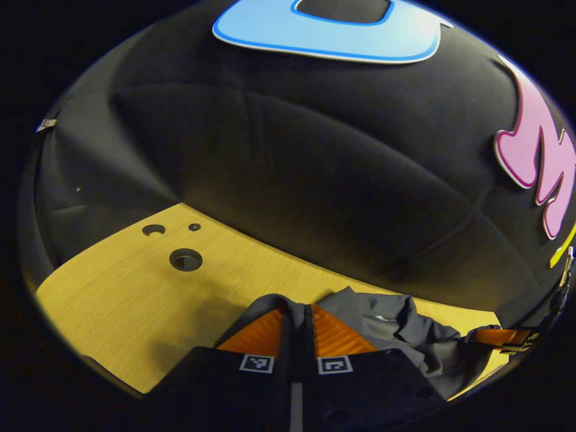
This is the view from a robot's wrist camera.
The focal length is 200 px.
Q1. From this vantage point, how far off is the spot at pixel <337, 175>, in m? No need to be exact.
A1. The camera is 0.22 meters from the spot at pixel <337, 175>.

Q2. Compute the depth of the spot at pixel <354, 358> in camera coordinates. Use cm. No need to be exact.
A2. Roughly 6 centimeters from the viewpoint.

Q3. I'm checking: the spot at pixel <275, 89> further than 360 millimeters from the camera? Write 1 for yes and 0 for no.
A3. 0

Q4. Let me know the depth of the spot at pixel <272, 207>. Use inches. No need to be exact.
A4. 11 inches from the camera.

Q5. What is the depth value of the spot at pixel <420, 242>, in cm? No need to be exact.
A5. I'd estimate 23 centimeters.

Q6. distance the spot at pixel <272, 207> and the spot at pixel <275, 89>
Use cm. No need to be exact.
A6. Around 19 centimeters.

